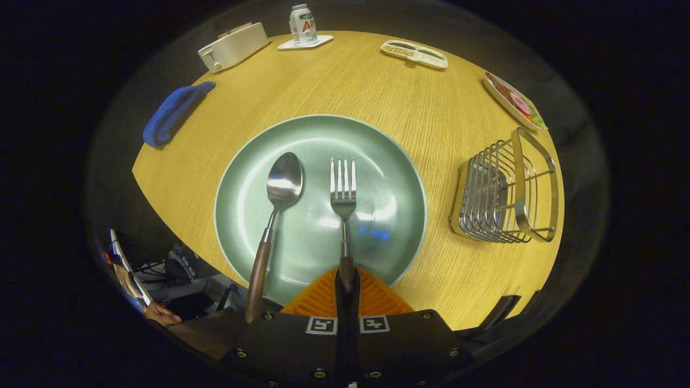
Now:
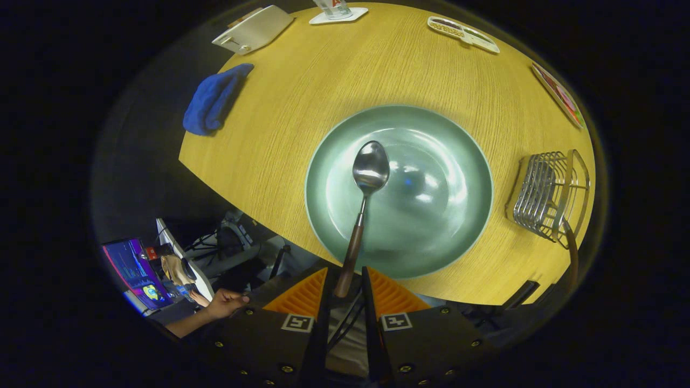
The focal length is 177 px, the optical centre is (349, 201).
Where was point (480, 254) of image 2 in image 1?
[430, 275]
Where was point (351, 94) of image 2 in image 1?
[282, 112]
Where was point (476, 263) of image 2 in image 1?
[427, 287]
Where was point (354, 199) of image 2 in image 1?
[266, 216]
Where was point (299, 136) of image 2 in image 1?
[227, 151]
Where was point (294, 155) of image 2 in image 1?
[219, 170]
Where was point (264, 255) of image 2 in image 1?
[211, 292]
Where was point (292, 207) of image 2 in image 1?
[210, 225]
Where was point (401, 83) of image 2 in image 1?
[332, 101]
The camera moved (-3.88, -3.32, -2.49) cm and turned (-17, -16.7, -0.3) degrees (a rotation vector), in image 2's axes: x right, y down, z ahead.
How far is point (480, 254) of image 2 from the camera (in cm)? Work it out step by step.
In image 1: (430, 275)
Lens distortion: too large to triangulate
Depth by eye ≈ 17.5 cm
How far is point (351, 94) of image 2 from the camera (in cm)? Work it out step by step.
In image 1: (282, 112)
Lens distortion: too large to triangulate
Depth by eye ≈ 19.7 cm
